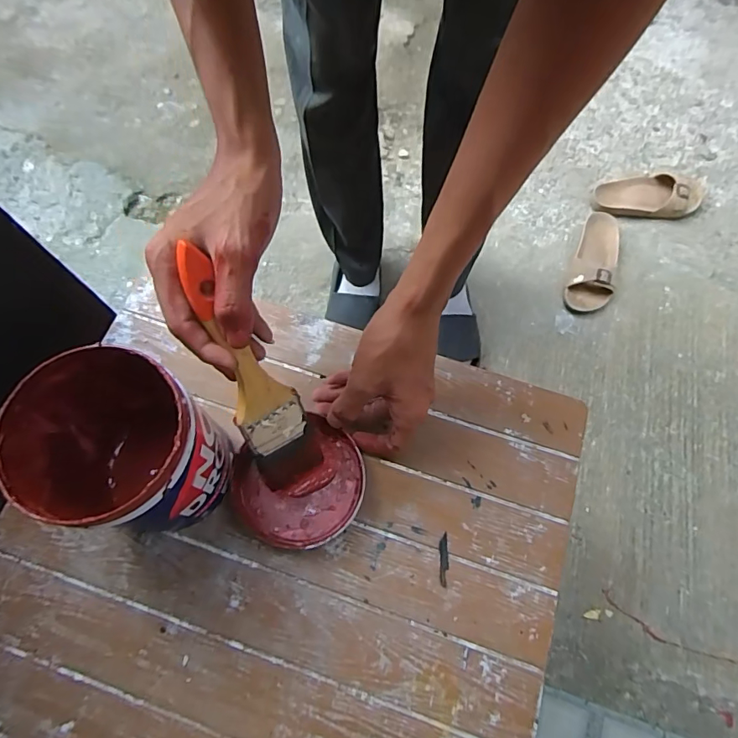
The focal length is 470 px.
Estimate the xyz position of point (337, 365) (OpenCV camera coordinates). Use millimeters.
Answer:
(-30, -4, 447)

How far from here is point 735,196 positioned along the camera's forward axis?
3.613ft

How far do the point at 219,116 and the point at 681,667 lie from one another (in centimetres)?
97.2

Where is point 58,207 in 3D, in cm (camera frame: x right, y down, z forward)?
(-68.8, -35.8, 105.1)

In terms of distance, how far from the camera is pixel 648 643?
76.2cm

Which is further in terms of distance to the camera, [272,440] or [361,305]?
[361,305]

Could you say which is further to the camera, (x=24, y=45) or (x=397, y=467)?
(x=24, y=45)

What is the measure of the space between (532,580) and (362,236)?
2.013 feet

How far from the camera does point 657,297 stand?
1003 mm

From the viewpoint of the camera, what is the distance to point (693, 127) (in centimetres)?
115.2

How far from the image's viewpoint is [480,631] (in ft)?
1.205

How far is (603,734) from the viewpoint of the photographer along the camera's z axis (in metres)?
0.714

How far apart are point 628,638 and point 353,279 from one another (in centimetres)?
75.2

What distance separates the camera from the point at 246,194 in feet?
0.924

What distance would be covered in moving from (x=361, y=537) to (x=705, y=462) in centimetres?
79.0

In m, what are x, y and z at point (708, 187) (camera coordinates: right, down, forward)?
(0.782, -0.419, 1.094)

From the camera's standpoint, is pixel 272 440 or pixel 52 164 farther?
pixel 52 164

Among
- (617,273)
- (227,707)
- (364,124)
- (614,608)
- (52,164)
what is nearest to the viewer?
(227,707)

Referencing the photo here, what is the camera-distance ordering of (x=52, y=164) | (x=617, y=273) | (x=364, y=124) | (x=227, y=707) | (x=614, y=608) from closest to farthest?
(x=227, y=707) < (x=364, y=124) < (x=614, y=608) < (x=617, y=273) < (x=52, y=164)

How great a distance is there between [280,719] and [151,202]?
41.29 inches

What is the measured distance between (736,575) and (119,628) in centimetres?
93.8

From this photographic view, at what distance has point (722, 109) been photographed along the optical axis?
3.819ft

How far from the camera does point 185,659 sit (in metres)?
0.358
